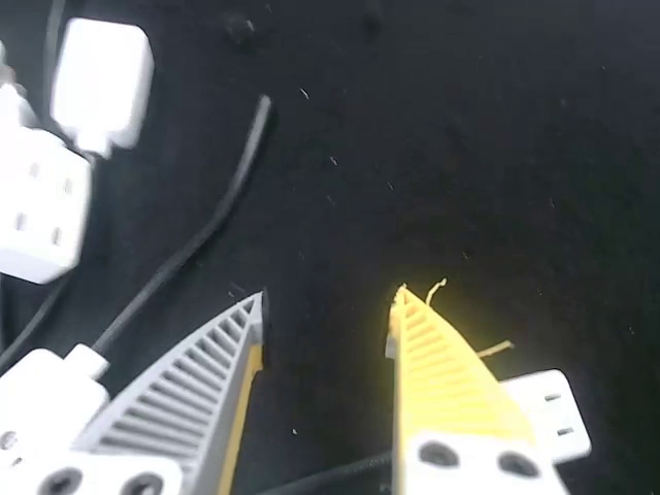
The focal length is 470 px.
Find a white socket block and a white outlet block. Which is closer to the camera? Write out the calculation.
White socket block: pixel (101, 87), depth ≈ 19.3 cm
White outlet block: pixel (44, 177), depth ≈ 16.7 cm
Depths: 16.7 < 19.3
Closer: white outlet block
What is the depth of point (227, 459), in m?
0.090
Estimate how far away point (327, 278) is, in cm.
20.0
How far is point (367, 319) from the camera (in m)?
0.195
